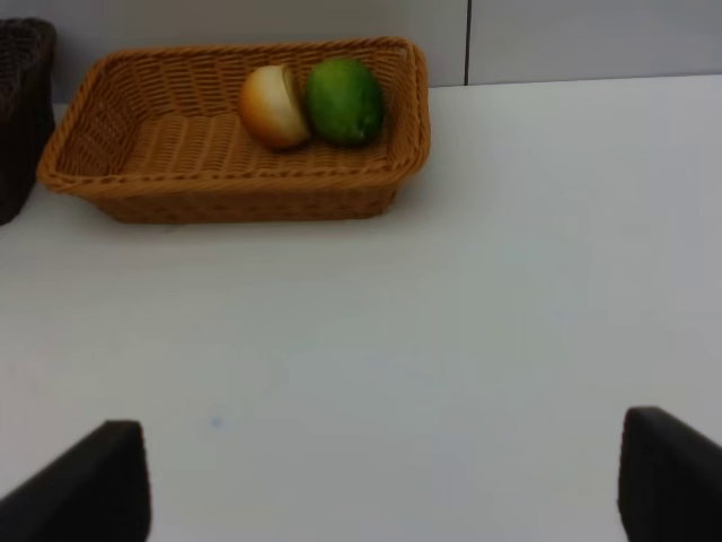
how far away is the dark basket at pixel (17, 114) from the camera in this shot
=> Along the camera's viewing axis, the dark basket at pixel (17, 114) is 0.50 meters out.
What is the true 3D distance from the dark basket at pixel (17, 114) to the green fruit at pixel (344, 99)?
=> The real-world distance between the dark basket at pixel (17, 114) and the green fruit at pixel (344, 99) is approximately 0.24 meters.
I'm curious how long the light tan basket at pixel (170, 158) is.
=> At full length, the light tan basket at pixel (170, 158) measures close to 0.28 meters.
